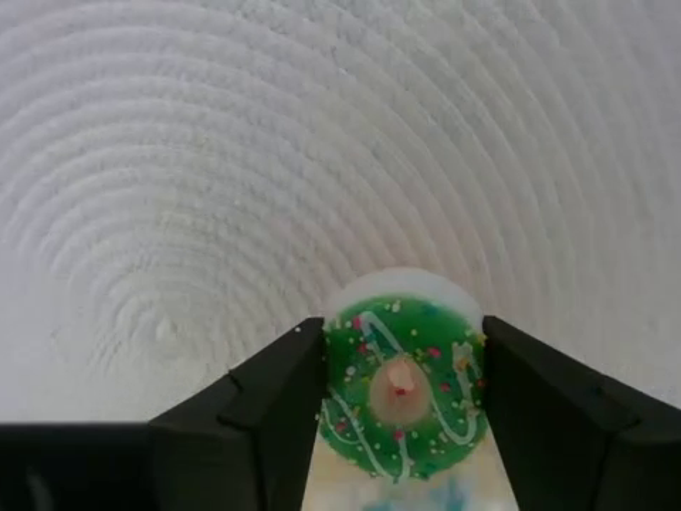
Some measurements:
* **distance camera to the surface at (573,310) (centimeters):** 12.0
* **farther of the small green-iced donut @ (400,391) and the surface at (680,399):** surface at (680,399)
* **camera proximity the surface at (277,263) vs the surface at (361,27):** surface at (361,27)
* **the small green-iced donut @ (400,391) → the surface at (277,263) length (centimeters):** 5.4
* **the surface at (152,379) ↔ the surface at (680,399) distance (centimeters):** 15.8
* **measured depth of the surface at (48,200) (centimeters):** 13.4
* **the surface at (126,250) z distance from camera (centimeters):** 13.5
